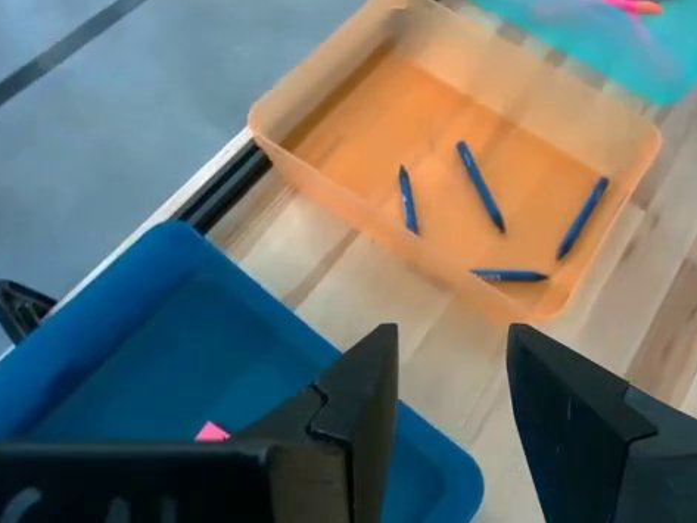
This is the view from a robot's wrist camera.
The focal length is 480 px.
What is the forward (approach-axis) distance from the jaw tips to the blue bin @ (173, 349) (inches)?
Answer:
7.7
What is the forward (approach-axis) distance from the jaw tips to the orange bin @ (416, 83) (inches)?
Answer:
14.6
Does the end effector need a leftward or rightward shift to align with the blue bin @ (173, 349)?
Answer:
left
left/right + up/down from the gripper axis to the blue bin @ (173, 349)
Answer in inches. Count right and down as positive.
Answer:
-7.2, 4.5
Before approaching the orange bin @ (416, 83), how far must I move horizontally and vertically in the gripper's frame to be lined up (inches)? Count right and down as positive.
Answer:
-0.5, -2.5
